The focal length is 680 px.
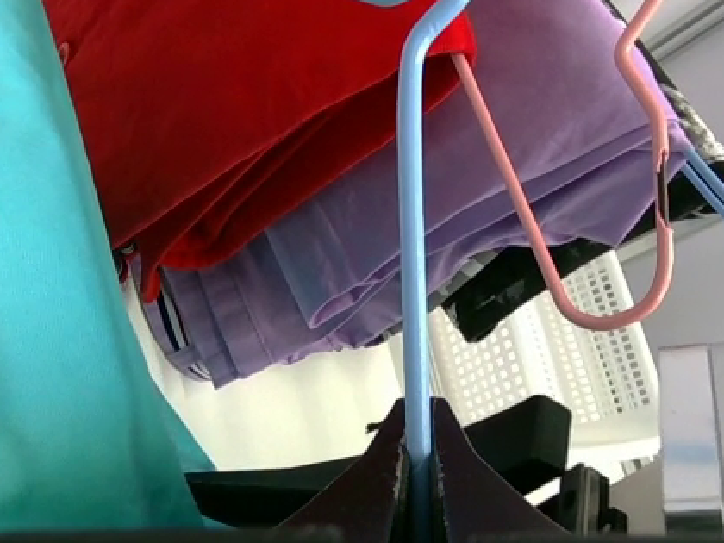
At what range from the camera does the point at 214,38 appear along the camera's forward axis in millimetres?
290

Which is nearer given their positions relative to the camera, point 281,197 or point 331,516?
point 331,516

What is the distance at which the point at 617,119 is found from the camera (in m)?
0.24

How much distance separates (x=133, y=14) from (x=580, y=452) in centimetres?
59.6

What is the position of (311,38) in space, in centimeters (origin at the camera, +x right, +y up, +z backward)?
(-1.9, 8.9, -26.9)

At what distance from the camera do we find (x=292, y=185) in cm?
33.0

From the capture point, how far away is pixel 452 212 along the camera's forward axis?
1.003 feet

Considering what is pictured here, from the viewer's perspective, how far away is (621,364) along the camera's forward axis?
0.72 metres

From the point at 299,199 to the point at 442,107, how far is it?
3.19 inches

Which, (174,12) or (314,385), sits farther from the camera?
(314,385)

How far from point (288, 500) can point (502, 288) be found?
0.26 meters

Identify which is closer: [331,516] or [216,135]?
[331,516]

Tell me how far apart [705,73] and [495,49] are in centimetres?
75.4

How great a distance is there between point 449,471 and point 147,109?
263 millimetres

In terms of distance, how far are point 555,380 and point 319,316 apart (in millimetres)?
470

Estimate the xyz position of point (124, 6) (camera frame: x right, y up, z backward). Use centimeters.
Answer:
(-10.4, 11.6, -31.9)

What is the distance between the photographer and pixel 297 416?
19.27 inches

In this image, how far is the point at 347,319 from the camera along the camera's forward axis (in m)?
0.41

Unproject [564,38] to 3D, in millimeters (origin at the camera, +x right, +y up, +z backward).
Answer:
(77, 88, -256)

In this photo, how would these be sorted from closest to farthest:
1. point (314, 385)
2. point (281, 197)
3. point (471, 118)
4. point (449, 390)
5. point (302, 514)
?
point (302, 514) < point (471, 118) < point (281, 197) < point (314, 385) < point (449, 390)

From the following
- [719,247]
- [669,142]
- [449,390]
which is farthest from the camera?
[719,247]

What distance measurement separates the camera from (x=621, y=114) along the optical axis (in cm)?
24.2

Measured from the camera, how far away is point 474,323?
0.45 metres
